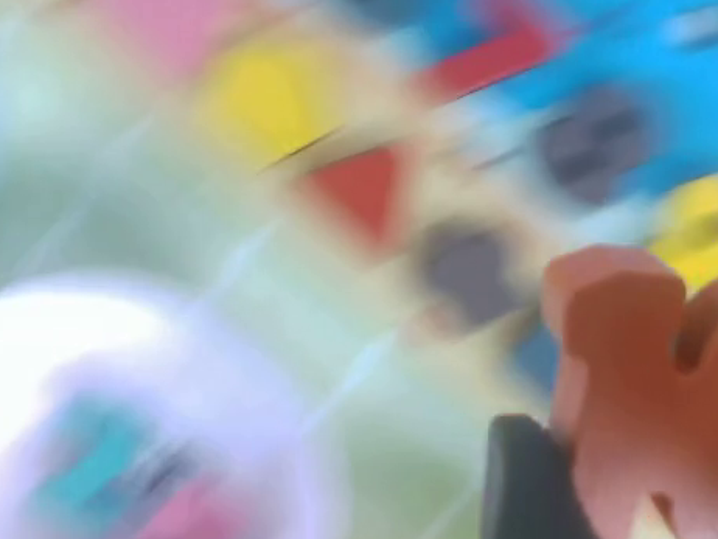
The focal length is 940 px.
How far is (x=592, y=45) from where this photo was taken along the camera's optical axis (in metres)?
0.280

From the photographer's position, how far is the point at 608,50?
27.9cm

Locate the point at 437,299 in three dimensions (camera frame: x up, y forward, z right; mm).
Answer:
(-9, 272, 23)

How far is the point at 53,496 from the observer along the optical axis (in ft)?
0.958

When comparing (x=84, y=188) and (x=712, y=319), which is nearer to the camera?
(x=712, y=319)

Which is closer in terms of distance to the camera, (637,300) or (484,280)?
(637,300)

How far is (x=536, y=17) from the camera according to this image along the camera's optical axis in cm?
28.1

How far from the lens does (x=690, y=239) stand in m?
0.273

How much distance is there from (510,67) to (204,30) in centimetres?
9.4

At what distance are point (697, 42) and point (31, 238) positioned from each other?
0.207 metres

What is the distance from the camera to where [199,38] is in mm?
291

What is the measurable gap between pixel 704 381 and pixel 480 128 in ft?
0.587

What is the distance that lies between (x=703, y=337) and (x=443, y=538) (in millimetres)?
175

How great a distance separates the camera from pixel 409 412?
0.892ft

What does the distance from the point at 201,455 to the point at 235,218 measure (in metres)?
0.075

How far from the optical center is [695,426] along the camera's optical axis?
0.362ft

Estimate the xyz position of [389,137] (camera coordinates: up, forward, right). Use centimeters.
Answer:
(4.0, 28.5, 0.9)

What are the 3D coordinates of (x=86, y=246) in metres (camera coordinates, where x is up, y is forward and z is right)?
(0.007, 0.291, -0.085)

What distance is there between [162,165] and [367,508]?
12.3 cm

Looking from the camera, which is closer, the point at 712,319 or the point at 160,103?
the point at 712,319

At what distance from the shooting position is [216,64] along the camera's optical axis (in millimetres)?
291
